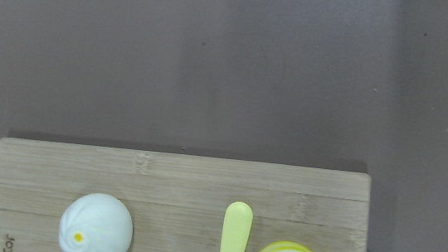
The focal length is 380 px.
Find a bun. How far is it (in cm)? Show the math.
Pixel: (96, 232)
Opposite edges: (58, 232), (133, 232)
Apparent size = 133 - 58 = 75 px
Real size ~ 5.7 cm
Distance from the camera = focal length * real size / apparent size = 380 * 5.7 / 75 = 28.9 cm
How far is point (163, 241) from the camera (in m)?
0.320
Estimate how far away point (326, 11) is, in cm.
32.6
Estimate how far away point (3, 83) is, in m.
0.374
